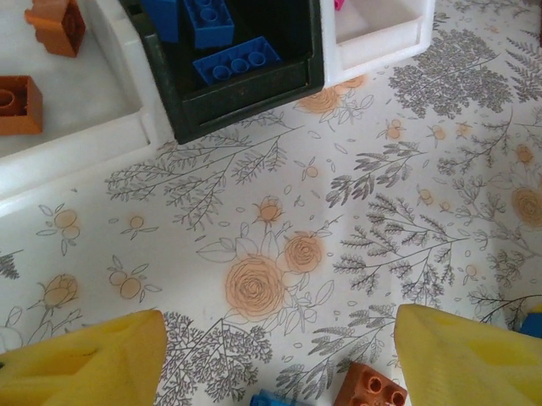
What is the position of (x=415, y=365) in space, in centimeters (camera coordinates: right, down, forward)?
(3.6, 4.1, 8.2)

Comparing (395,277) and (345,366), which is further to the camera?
(395,277)

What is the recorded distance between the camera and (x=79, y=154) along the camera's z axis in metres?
0.185

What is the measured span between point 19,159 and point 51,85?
92mm

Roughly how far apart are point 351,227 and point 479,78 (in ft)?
0.764

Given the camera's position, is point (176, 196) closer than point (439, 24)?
Yes

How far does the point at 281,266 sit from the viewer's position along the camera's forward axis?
22.8 cm

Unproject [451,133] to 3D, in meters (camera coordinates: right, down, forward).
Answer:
(0.166, -0.065, 0.305)

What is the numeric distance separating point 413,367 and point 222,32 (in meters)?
0.259

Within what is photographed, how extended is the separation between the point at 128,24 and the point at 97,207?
113 mm

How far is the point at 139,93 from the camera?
186mm

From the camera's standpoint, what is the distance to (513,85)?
347mm

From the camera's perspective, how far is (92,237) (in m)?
0.208

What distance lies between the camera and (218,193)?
0.237 meters

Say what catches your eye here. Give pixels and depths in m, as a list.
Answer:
- black tray (246, 96): 0.223 m

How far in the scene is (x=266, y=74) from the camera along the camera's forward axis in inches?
8.85

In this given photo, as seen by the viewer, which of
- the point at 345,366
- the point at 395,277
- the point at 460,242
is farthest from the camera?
the point at 460,242

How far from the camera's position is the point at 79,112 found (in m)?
0.232
